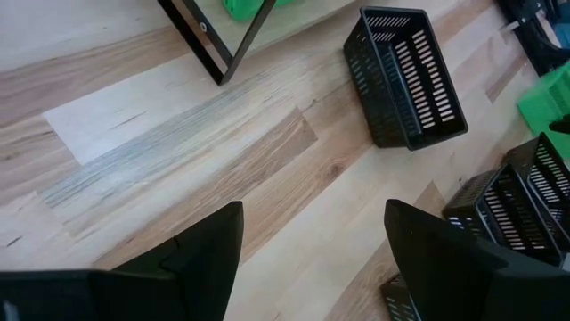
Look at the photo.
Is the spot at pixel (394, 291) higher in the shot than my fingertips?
no

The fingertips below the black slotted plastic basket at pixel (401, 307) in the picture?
no

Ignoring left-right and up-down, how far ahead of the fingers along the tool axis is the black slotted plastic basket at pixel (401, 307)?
11.7 cm

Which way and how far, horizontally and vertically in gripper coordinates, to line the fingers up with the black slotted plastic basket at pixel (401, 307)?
right: 9.9 cm, down: 17.0 cm

